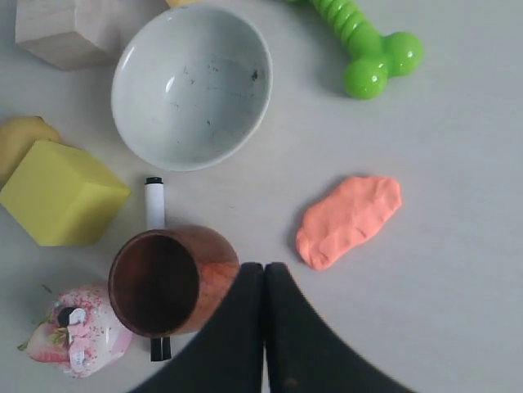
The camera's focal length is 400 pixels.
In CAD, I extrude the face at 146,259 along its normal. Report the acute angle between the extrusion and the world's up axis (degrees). about 90 deg
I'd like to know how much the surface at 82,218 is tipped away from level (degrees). about 89 deg
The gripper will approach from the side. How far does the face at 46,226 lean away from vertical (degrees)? about 83 deg
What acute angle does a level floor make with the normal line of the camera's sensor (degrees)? about 72 deg
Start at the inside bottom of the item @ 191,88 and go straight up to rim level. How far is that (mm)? about 48 mm
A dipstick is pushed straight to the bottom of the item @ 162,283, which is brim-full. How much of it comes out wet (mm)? about 71 mm
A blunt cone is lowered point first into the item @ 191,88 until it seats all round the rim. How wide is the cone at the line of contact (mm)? about 119 mm
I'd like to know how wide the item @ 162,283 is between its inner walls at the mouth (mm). about 63 mm
